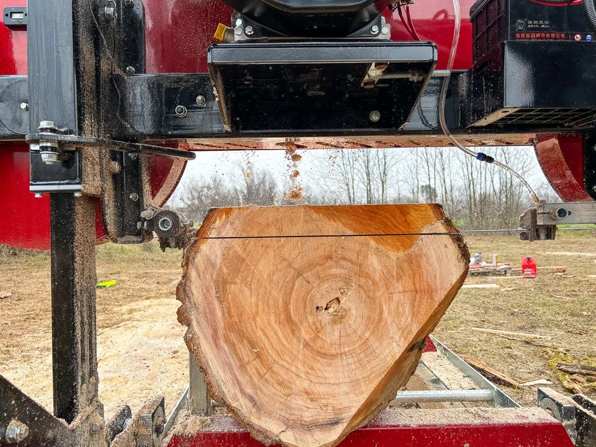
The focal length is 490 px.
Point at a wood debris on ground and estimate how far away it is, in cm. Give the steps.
Location: (510, 333)
Edges: (472, 329), (552, 338)
Size in pixels = sqrt((552 - 472)^2 + (338 - 329)^2) = 81 px
Actual size: about 60.0 cm
Depth = focal length * actual size / size in pixels = 490 * 60.0 / 81 = 363.0 cm
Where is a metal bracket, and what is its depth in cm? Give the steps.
Location: (105, 144)
Edges: (26, 135), (194, 155)
Size in pixels = sqrt((194 - 26)^2 + (155 - 135)^2) = 169 px
Actual size: about 29.8 cm
Depth = focal length * actual size / size in pixels = 490 * 29.8 / 169 = 86.4 cm
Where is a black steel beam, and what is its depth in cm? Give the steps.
Location: (72, 303)
Edges: (71, 194), (72, 419)
Size in pixels = sqrt((72 - 71)^2 + (419 - 194)^2) = 225 px
Actual size: about 40.9 cm
Depth = focal length * actual size / size in pixels = 490 * 40.9 / 225 = 89.1 cm
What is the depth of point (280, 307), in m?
1.000
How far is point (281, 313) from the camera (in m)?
1.000
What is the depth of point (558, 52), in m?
0.909
